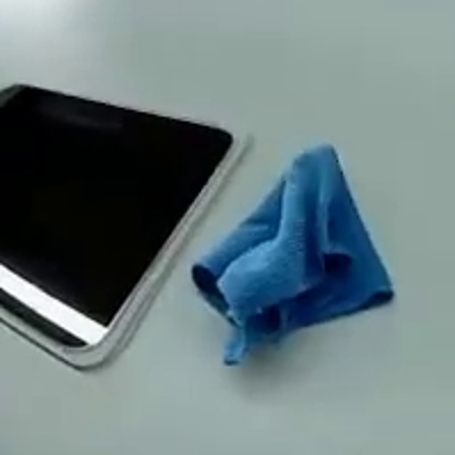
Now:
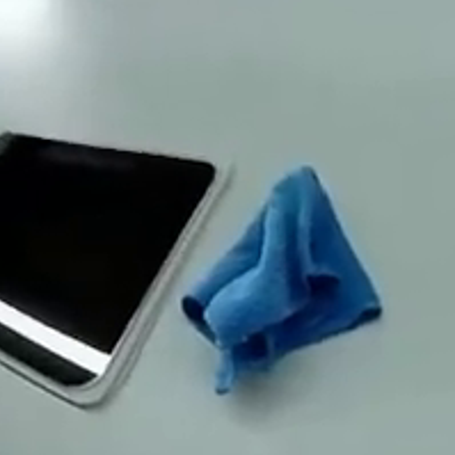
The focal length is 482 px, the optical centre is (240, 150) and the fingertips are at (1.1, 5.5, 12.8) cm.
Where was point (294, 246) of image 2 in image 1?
[312, 221]
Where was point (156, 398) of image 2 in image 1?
[159, 365]
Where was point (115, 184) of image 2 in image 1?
[121, 146]
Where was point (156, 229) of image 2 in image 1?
[167, 195]
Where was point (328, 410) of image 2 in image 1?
[334, 391]
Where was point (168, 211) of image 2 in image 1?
[181, 177]
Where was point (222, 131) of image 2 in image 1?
[239, 101]
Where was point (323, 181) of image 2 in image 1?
[341, 161]
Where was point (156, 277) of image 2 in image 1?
[165, 243]
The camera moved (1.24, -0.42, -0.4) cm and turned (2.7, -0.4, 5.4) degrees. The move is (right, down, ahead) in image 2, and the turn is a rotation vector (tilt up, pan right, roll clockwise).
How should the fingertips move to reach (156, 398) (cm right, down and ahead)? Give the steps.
In image 1: (159, 365)
Lens distortion: too large to triangulate
Depth ≈ 18.9 cm
Right of the camera ≈ -3.7 cm
Down from the camera ≈ 10.9 cm
From the fingertips = (right, down, depth) − fingertips = (-3.7, 10.9, 18.9) − (1.1, 5.5, 12.8) = (-4.8, 5.4, 6.1) cm
Between the fingers? no
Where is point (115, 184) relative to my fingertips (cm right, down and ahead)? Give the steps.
In image 1: (121, 146)
Lens distortion: too large to triangulate
Depth ≈ 29.7 cm
Right of the camera ≈ -7.9 cm
Down from the camera ≈ 2.1 cm
From the fingertips = (right, down, depth) − fingertips = (-7.9, 2.1, 29.7) − (1.1, 5.5, 12.8) = (-9.0, -3.4, 16.9) cm
Between the fingers? no
